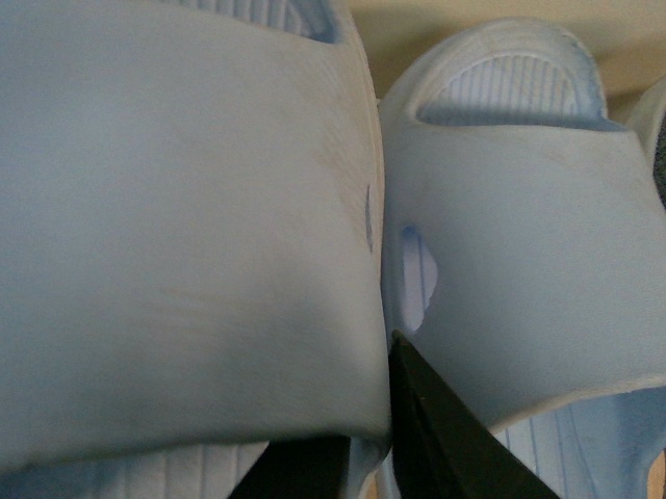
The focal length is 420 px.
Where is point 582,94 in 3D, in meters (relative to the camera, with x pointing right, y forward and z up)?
(0.081, 0.133, 0.052)

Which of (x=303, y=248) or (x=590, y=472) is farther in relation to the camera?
(x=590, y=472)

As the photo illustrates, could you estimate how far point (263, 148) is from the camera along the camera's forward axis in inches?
2.67

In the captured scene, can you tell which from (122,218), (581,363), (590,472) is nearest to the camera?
(122,218)

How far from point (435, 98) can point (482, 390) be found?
3.50 inches

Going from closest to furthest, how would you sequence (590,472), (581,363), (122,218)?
(122,218) < (581,363) < (590,472)

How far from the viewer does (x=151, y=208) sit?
6.1 centimetres

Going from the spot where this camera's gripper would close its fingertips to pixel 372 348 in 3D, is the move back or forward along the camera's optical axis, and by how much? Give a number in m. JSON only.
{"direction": "back", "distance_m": 0.028}

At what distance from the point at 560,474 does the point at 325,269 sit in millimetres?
118

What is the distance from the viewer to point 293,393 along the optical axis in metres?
0.062

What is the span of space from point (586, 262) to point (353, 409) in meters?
0.062

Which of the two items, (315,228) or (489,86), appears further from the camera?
(489,86)

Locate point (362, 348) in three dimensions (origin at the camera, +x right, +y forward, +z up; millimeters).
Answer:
(5, 72, -16)

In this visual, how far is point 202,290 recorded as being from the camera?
0.202 ft

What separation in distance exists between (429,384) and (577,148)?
0.075 metres

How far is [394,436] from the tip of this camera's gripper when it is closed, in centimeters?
2.6

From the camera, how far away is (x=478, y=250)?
9.7 cm

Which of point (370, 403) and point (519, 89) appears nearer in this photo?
point (370, 403)

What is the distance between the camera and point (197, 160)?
0.209 feet

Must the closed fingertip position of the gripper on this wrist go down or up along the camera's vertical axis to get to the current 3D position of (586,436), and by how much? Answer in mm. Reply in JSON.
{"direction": "down", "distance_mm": 37}

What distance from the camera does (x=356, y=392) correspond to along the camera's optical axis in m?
0.070

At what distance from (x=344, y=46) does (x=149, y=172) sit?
1.94 inches

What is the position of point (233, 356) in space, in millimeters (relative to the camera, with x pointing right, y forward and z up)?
(-15, 61, -15)

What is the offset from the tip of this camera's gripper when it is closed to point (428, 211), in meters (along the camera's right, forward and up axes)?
(0.016, 0.007, 0.033)

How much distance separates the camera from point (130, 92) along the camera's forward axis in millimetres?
63

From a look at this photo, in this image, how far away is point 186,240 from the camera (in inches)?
2.43

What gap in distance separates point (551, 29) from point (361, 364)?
128mm
